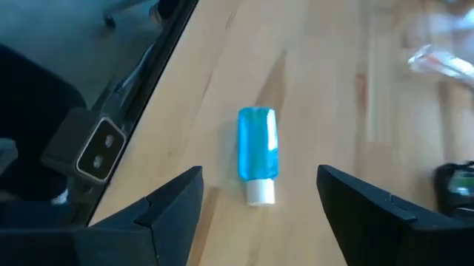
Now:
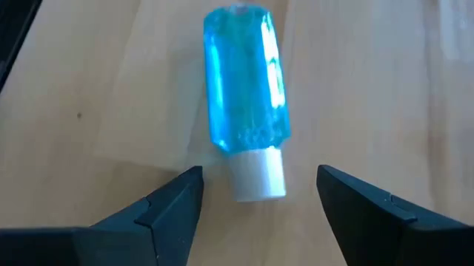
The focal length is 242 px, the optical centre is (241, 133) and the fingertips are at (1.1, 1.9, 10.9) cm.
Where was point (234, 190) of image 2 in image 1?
[246, 199]
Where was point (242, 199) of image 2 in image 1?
[249, 205]
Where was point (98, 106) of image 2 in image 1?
[179, 149]
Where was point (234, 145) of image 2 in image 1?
[249, 176]
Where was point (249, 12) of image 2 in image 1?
[262, 111]
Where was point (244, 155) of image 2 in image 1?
[254, 182]
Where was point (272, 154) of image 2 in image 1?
[268, 182]
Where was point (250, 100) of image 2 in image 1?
[260, 155]
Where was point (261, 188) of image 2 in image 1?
[260, 199]
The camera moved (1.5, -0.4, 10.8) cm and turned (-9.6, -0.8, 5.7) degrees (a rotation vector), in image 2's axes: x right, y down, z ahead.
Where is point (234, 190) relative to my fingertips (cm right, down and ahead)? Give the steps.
Same point in image 1: (246, 199)
Lens distortion: small
Corrected for the turn = (246, 199) rotated by (9.6, 0.8, -5.7) degrees = (254, 156)
Disparity in y = 156 - 190 = -34 px
Pixels from centre = 156 - 133 = 23 px
Depth = (focal length * move down - pixels from centre * move ahead) / disparity = (242 * (-0.4) - 23 * 10.8) / (-34) = (-96.8 - 248.4) / (-34) = -345.2 / (-34) = 10.2 cm
Right of the camera = (x - centre x) * depth / focal length = (234 - 241) * 10.2 / 242 = -0.3 cm
Down from the camera = (y - centre y) * depth / focal length = (190 - 133) * 10.2 / 242 = 2.4 cm
From the fingertips = (right, down, depth) - fingertips = (-0.3, 2.4, 10.2) - (1.1, 1.9, 10.9) = (-1.4, 0.5, -0.7) cm
Is that point where the fingertips would close? yes
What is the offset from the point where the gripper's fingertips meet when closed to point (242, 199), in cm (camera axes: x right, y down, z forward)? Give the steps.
Same point in image 1: (249, 205)
Lens distortion: small
Corrected for the turn = (249, 205) rotated by (9.6, 0.8, -5.7) degrees = (257, 161)
Disparity in y = 161 - 199 = -38 px
Pixels from centre = 161 - 133 = 28 px
Depth = (focal length * move down - pixels from centre * move ahead) / disparity = (242 * (-0.4) - 28 * 10.8) / (-38) = (-96.8 - 302.4) / (-38) = -399.2 / (-38) = 10.5 cm
Right of the camera = (x - centre x) * depth / focal length = (242 - 241) * 10.5 / 242 = 0.0 cm
Down from the camera = (y - centre y) * depth / focal length = (199 - 133) * 10.5 / 242 = 2.9 cm
From the fingertips = (right, down, depth) - fingertips = (0.0, 2.9, 10.5) - (1.1, 1.9, 10.9) = (-1.1, 1.0, -0.4) cm
Is that point where the fingertips would close? yes
